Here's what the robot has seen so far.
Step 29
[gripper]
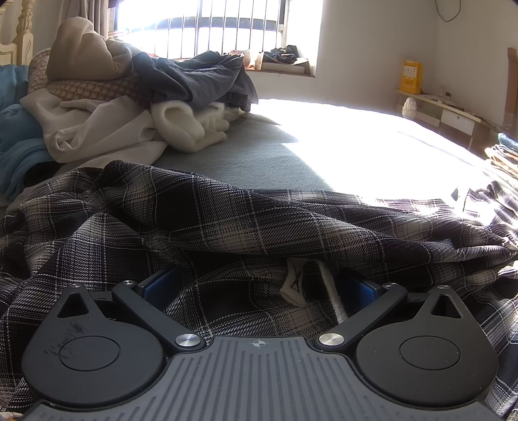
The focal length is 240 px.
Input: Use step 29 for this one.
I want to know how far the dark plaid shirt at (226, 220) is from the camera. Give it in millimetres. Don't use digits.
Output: one hundred thirty-one millimetres
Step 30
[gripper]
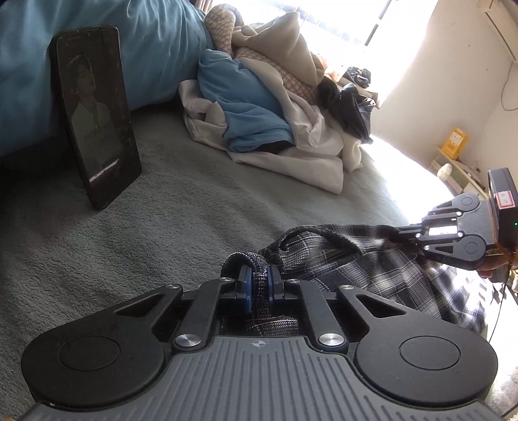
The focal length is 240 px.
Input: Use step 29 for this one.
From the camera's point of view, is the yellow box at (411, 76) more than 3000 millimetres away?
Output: no
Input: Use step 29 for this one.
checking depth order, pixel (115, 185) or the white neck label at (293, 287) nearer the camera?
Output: the white neck label at (293, 287)
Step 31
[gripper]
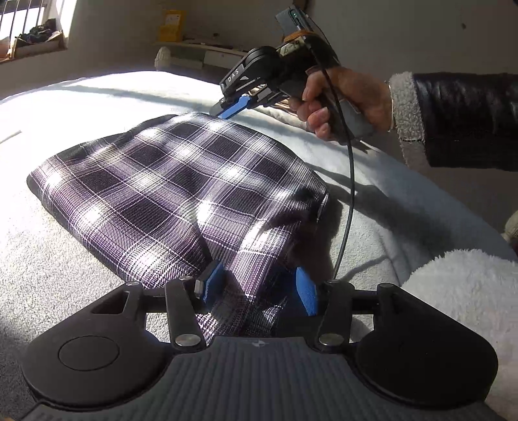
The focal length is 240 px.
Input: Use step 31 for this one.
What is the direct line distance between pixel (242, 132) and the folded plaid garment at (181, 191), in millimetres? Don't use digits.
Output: one hundred twenty millimetres
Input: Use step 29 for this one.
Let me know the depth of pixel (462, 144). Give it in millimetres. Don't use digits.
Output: one thousand ninety-four millimetres
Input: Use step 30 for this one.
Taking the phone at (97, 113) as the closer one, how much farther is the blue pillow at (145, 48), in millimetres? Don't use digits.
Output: forty-three millimetres
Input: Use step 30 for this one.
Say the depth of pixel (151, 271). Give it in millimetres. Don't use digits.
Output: one hundred sixty-three millimetres
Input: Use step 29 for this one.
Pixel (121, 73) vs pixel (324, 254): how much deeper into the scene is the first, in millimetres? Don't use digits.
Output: one hundred seventy-three millimetres
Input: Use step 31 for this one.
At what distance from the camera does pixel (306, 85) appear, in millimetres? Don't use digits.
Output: two hundred forty-four millimetres
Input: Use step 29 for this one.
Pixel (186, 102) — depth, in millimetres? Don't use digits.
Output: two hundred seventy-eight millimetres
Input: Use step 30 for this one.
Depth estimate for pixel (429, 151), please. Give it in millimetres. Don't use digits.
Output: one thousand seven hundred twenty-five millimetres
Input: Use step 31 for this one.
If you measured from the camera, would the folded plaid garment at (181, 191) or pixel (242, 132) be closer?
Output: the folded plaid garment at (181, 191)
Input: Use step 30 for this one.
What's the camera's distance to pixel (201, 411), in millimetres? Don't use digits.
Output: thirty-seven millimetres
